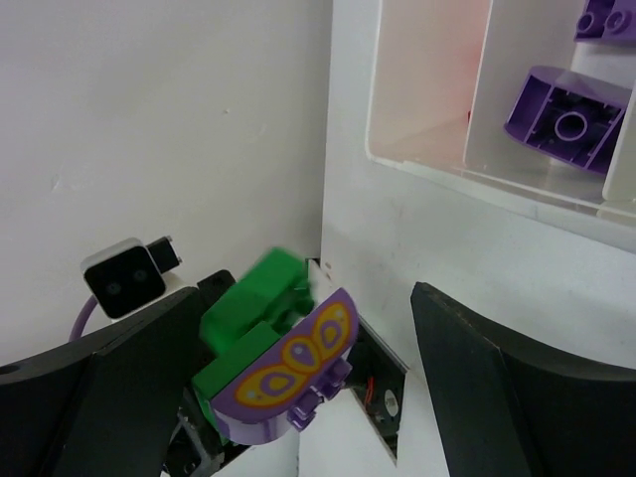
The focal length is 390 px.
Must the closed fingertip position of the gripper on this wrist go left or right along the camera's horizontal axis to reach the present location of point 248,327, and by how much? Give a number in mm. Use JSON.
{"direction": "left", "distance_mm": 23}

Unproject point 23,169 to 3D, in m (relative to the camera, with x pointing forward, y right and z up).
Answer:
(0.621, -0.474, 0.115)

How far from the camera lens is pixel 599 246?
0.706ft

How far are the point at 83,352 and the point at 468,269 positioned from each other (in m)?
0.297

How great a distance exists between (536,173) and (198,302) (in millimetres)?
199

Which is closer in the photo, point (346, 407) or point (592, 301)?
point (592, 301)

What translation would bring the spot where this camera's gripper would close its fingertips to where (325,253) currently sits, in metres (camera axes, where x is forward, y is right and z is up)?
(0.548, 0.015, -0.003)

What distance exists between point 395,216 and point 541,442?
0.391 meters

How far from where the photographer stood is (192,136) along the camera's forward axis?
68.1cm

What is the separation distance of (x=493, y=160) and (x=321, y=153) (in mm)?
558

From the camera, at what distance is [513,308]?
10.93 inches

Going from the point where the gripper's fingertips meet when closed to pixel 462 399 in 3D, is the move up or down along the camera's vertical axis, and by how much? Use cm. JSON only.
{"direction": "down", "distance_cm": 2.0}

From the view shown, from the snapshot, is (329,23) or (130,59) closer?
(130,59)

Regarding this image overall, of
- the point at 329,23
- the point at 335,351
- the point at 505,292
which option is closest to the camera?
the point at 335,351

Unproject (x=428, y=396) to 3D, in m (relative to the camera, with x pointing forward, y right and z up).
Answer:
(0.387, 0.108, -0.153)

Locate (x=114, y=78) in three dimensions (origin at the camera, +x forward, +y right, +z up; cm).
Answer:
(62.4, -32.9, 26.2)

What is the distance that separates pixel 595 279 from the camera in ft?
0.714

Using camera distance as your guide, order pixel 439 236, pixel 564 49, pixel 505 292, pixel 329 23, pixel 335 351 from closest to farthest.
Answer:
pixel 335 351 → pixel 564 49 → pixel 505 292 → pixel 439 236 → pixel 329 23

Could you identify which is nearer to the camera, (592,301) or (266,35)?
(592,301)

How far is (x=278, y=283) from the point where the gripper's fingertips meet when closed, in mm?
22

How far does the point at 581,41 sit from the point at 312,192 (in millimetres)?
593

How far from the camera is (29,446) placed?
0.204 ft

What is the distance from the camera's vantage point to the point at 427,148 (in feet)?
0.954

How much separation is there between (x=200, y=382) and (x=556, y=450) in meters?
0.105

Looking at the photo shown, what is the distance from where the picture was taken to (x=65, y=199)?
2.134 ft

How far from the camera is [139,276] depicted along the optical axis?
0.257 meters

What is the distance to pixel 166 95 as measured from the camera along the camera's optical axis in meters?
0.652
